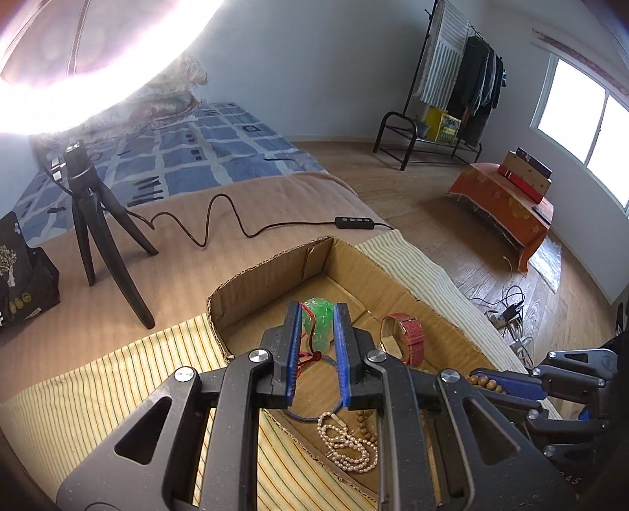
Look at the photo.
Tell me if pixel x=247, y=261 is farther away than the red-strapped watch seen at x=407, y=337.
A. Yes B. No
A

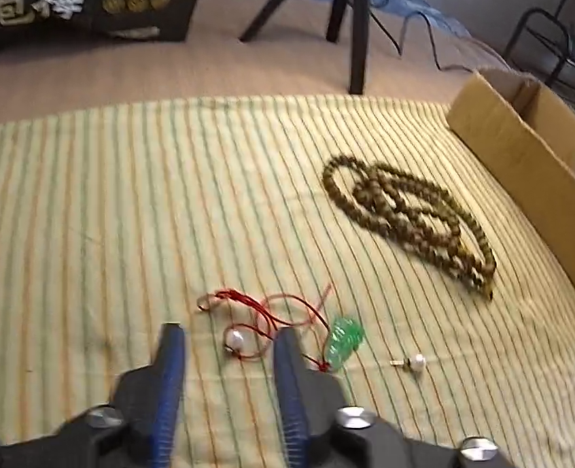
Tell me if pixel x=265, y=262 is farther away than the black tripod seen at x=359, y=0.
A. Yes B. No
B

